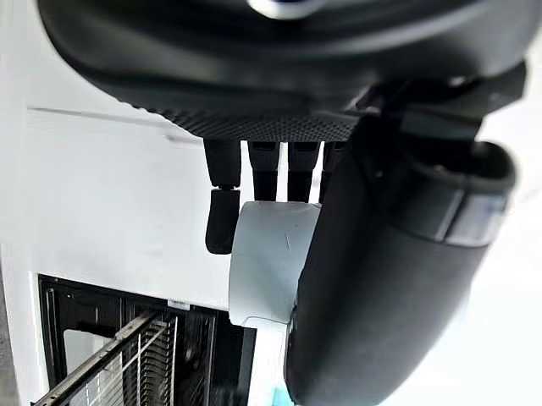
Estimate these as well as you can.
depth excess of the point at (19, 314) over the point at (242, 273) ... 0.627 m.
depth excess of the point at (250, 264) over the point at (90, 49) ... 0.078 m.
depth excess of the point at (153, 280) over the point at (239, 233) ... 0.530 m.
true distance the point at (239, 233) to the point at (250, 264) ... 0.017 m.
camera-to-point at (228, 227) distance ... 0.138 m.
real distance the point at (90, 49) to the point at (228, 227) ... 0.102 m.
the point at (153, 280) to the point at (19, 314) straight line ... 0.485 m.
